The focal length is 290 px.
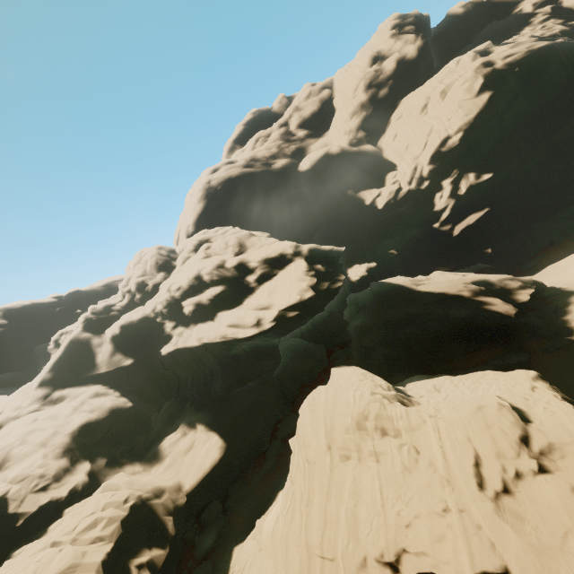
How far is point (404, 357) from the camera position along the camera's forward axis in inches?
1195

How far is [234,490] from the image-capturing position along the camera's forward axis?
2445 centimetres

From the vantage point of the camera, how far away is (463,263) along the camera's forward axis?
175 ft

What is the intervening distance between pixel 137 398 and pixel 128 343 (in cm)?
672

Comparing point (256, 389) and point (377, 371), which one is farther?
point (256, 389)

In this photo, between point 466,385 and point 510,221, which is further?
point 510,221

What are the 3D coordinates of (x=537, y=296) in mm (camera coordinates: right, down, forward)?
(27650, 1039, 31656)

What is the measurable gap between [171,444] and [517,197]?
67341mm

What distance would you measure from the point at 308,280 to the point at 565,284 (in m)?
30.9

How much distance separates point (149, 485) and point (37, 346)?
4078 cm

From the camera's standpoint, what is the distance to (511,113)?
52406 millimetres

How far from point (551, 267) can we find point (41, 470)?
2733 inches

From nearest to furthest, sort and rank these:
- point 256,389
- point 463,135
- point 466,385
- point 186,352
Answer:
point 466,385
point 186,352
point 256,389
point 463,135

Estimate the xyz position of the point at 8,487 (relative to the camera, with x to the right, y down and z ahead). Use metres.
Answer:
(-19.24, 13.85, 19.83)

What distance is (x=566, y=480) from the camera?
9.84 m

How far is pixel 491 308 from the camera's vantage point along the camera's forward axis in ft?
89.0

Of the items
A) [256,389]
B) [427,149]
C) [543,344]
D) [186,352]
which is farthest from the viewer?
[427,149]

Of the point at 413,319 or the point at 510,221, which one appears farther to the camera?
the point at 510,221

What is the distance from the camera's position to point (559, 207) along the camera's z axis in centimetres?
4972

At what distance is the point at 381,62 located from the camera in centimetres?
7450

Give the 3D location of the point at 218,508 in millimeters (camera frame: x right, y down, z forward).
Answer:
(-5297, 17067, 22156)

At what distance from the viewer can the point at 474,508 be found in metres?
9.86

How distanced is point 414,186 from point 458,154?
9127mm
